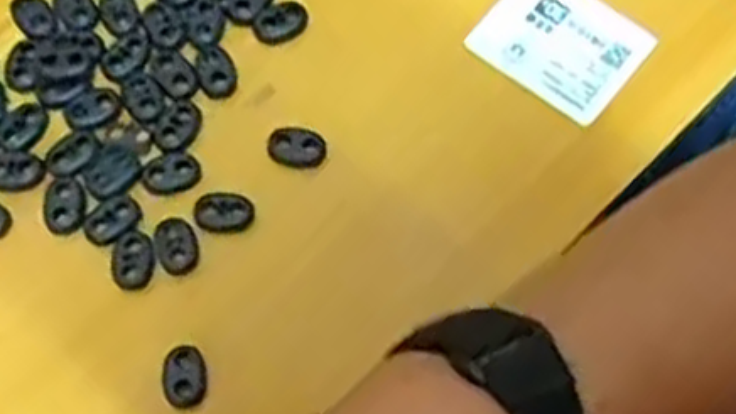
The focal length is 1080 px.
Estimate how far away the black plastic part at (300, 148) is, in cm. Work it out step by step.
Endpoints: (266, 148), (327, 148)
Real span: about 2.3 cm
Span in pixels = 327 - 266 = 61 px
Depth = focal length * real span / span in pixels = 1080 * 2.3 / 61 = 40.7 cm
